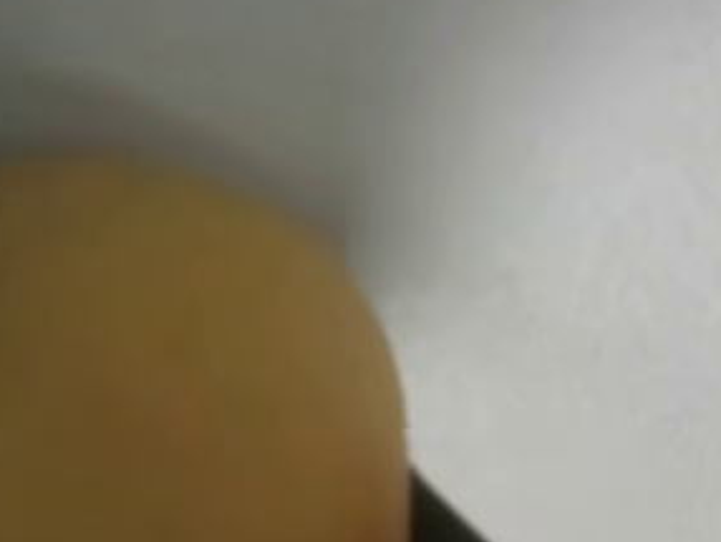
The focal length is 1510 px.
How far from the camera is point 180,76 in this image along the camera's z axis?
5.19 inches

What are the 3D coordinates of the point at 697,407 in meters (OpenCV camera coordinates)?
(0.031, 0.013, 0.148)

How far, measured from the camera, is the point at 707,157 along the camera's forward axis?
13.6 cm

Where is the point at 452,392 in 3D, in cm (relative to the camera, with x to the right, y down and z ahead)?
(0.9, 1.1, 14.5)

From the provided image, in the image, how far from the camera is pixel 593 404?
0.147 meters

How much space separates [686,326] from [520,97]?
1.12 inches

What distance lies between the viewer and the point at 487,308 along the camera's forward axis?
0.142 meters

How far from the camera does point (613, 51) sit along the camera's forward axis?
13.1 centimetres

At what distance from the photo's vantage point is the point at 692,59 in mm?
132

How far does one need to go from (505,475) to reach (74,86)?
0.056 m

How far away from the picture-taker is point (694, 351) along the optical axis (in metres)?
0.146

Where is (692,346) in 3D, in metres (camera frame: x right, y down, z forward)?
(0.030, 0.007, 0.146)

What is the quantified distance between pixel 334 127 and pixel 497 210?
1.6cm

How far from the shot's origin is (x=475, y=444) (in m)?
0.148

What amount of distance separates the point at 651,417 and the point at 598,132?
30mm

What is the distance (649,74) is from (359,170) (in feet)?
0.084

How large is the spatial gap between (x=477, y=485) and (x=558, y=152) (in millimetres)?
35

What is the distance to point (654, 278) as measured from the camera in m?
0.142
